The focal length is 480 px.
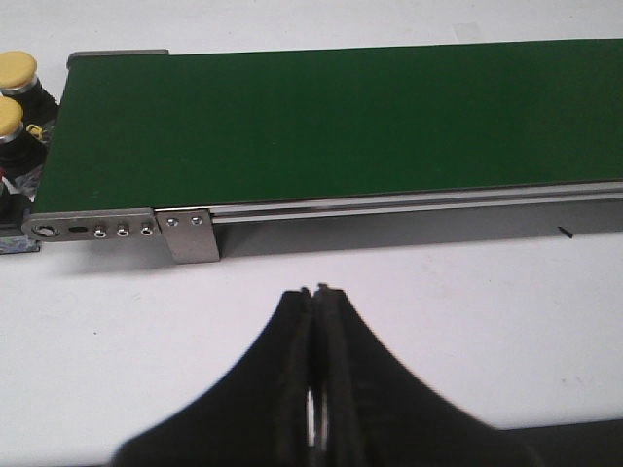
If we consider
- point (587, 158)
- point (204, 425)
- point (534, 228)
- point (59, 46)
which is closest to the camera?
point (204, 425)

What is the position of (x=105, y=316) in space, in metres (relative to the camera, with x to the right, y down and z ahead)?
(-0.145, 0.074, 0.338)

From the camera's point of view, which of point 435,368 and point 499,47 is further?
point 499,47

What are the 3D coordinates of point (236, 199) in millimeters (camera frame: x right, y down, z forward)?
(-50, -8, 313)

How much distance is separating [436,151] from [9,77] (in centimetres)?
32.1

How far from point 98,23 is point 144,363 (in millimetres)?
377

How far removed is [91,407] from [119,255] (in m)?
0.11

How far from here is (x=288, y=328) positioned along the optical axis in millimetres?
98

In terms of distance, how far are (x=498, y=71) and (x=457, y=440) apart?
1.260ft

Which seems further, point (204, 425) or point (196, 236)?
point (196, 236)

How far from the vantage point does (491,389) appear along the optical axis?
0.32 metres

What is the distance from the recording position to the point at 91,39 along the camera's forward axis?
50.0 cm

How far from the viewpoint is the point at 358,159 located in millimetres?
335

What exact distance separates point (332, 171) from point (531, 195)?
138mm

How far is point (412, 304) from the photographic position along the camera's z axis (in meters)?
0.35

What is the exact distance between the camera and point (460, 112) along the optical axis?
0.36 meters

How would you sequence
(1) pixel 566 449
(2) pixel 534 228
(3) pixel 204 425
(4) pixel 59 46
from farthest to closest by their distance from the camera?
(4) pixel 59 46, (2) pixel 534 228, (1) pixel 566 449, (3) pixel 204 425

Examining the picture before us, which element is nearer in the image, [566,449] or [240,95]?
[566,449]

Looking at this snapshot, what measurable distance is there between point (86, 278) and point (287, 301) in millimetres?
290

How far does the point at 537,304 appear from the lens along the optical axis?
35.6 centimetres

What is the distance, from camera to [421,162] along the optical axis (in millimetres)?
335

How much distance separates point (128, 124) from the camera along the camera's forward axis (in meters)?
0.35

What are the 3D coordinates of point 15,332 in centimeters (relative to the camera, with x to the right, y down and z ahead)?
(-20.3, 8.2, 32.9)
